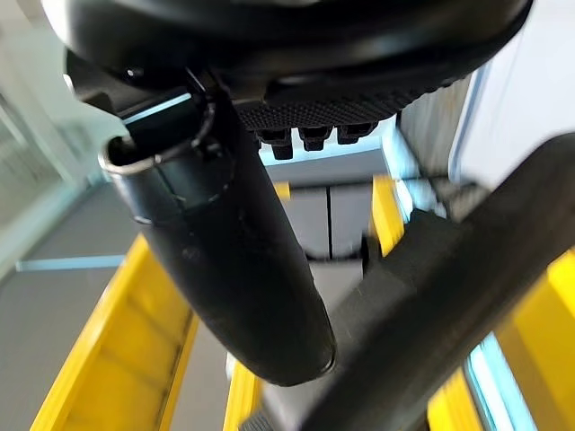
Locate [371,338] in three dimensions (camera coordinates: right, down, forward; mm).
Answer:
(43, 59, 138)

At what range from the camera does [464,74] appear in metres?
0.06

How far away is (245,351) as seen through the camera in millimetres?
80

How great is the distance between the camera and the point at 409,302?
141mm

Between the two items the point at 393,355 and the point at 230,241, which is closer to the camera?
the point at 230,241

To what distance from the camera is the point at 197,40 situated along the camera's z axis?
0.05 m

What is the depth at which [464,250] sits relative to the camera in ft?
0.47

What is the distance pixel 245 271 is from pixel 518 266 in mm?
144

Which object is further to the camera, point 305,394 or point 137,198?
point 305,394

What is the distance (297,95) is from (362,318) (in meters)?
0.12

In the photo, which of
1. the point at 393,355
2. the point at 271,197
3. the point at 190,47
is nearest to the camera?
the point at 190,47

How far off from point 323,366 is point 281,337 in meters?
0.03

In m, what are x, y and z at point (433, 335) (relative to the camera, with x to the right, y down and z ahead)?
(0.074, 0.057, 0.137)

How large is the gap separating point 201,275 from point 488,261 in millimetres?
144

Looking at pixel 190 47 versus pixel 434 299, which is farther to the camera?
pixel 434 299

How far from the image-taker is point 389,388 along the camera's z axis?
0.14m

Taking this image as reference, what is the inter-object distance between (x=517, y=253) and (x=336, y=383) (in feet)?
0.37

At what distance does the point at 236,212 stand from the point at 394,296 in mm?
114

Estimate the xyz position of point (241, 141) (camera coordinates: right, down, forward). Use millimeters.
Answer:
(-11, -19, 63)

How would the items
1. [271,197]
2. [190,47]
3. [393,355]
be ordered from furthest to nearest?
[393,355], [271,197], [190,47]

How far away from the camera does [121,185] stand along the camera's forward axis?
55 millimetres

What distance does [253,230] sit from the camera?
6.8cm

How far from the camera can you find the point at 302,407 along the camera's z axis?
0.14 m
